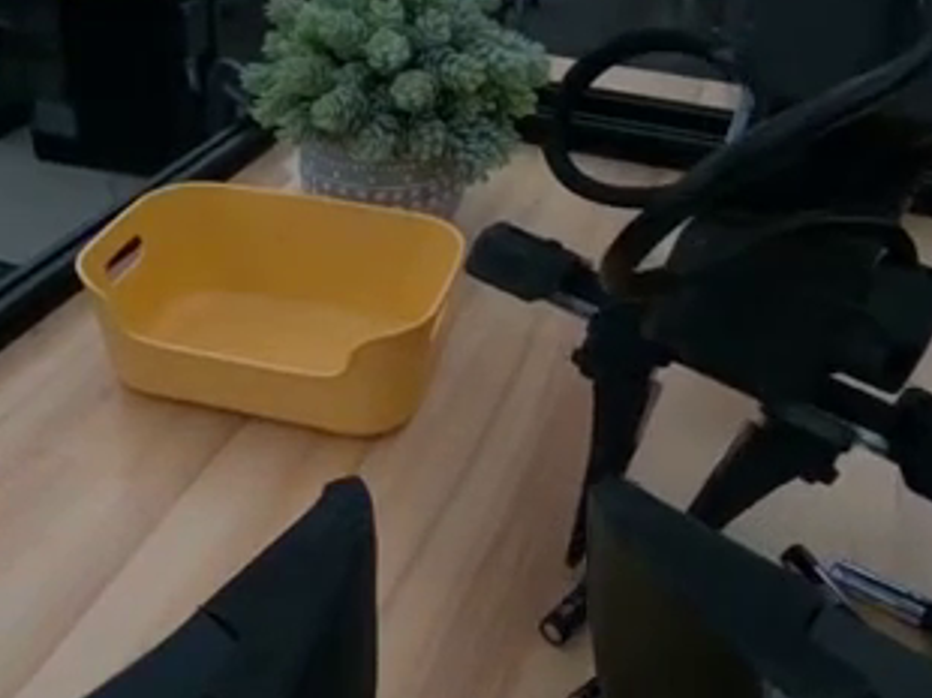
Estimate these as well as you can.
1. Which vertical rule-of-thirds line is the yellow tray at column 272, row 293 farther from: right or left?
Right.
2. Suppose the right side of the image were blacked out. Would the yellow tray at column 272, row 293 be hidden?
No.
